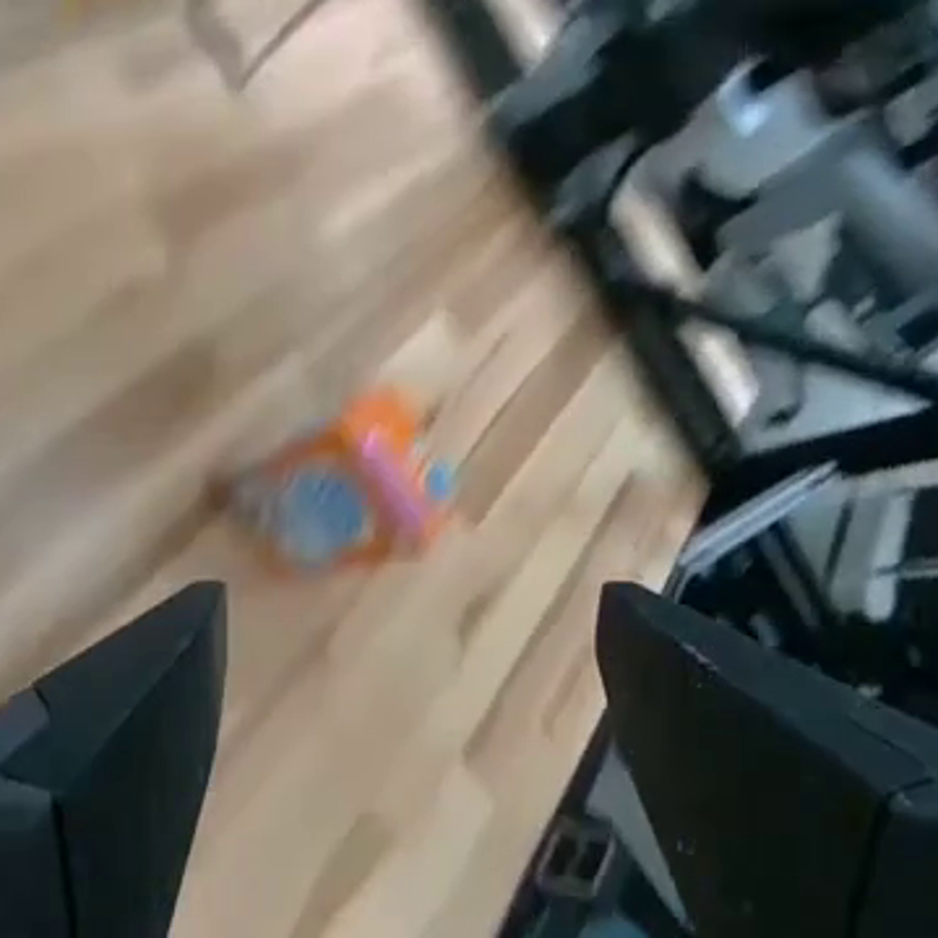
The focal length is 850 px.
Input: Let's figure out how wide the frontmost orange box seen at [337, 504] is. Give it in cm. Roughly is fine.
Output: Something like 7 cm.
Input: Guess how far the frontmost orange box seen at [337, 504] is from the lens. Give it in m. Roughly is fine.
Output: Estimated at 0.42 m.
